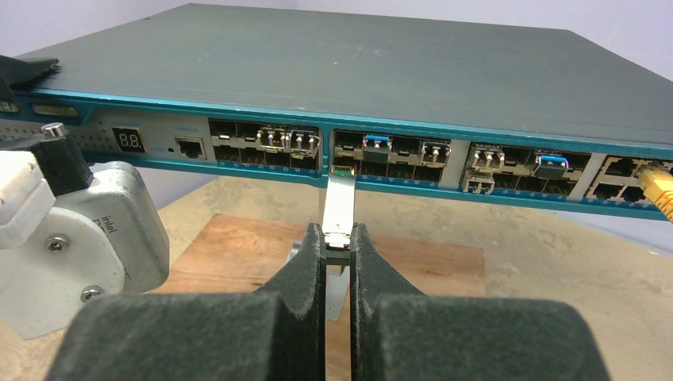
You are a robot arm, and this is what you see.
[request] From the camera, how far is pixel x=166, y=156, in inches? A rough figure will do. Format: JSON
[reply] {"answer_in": 8}
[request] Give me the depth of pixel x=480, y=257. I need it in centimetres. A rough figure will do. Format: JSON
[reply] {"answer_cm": 47}
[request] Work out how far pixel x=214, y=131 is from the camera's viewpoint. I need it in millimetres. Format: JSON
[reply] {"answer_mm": 178}
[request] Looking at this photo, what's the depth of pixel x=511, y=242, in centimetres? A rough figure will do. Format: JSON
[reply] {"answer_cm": 50}
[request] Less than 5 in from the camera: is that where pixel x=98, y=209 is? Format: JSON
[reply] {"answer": true}
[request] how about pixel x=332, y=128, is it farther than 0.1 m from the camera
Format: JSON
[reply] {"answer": true}
